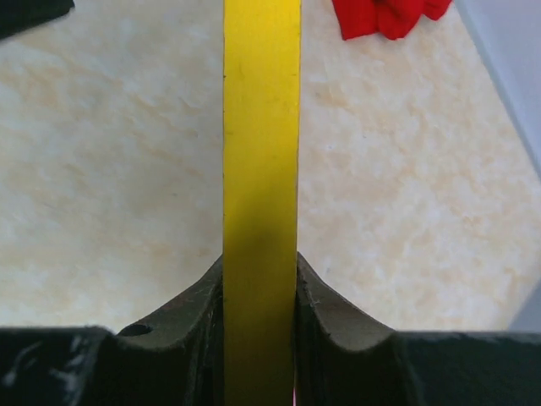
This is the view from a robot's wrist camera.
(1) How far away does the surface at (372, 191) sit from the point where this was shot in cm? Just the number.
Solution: 49.7
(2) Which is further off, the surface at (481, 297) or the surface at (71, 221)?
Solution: surface at (481, 297)
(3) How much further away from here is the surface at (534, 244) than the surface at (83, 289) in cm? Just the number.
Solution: 29.3
